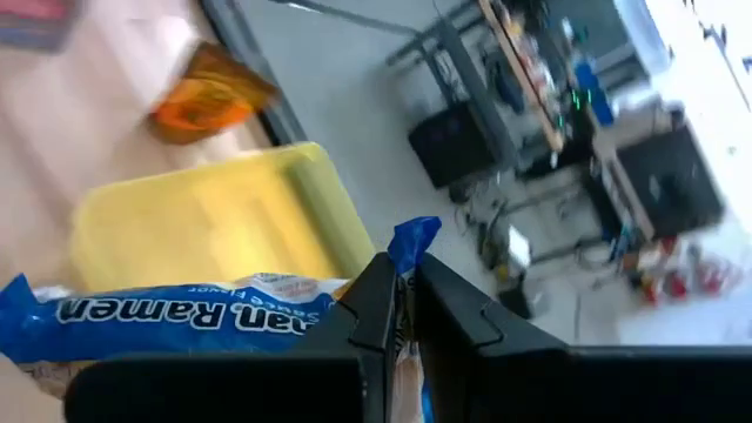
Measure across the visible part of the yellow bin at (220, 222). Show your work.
Actual size ~ 26.1 cm
Edge pixels: (75, 224), (354, 208)
Size in the image = sqrt((354 - 75)**2 + (224 - 208)**2) = 279 px
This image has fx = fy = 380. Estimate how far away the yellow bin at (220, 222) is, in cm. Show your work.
Distance = focal length * actual size / size in the image = 380 * 26.1 / 279 = 35.5 cm
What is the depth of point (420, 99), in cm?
326.9
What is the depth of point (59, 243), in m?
0.27
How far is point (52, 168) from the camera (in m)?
0.28
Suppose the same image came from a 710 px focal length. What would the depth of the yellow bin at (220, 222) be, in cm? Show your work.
Distance = focal length * actual size / size in the image = 710 * 26.1 / 279 = 66.4 cm
